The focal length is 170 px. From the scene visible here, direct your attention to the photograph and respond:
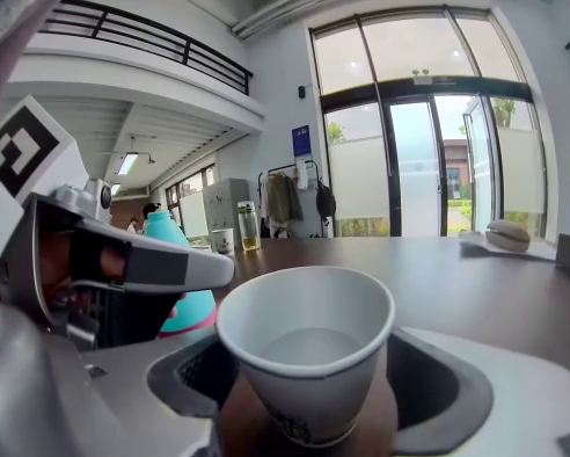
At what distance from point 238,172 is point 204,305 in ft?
11.815

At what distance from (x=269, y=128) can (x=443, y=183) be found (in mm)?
2907

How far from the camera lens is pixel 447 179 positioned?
1.877 metres

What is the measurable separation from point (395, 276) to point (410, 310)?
0.334 feet

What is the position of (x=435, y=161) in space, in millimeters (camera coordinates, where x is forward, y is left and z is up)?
(1868, -2066, 998)

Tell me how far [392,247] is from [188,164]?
5.154 m

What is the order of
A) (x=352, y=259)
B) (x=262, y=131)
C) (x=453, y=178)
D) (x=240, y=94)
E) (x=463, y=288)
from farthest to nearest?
(x=262, y=131), (x=240, y=94), (x=453, y=178), (x=352, y=259), (x=463, y=288)

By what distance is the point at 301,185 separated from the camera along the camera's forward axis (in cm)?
242.6

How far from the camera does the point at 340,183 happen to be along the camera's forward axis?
2712mm

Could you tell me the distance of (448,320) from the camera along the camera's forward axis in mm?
118

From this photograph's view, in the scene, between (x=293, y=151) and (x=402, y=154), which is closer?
(x=402, y=154)

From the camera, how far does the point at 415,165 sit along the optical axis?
2.032 meters

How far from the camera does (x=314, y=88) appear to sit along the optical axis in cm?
242.1

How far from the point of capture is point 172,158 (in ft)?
13.662

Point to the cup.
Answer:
(308,355)

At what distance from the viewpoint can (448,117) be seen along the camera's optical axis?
1.688 metres

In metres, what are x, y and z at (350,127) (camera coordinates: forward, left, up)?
(2.476, -0.997, 1.641)

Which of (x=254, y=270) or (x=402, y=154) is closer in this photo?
(x=254, y=270)
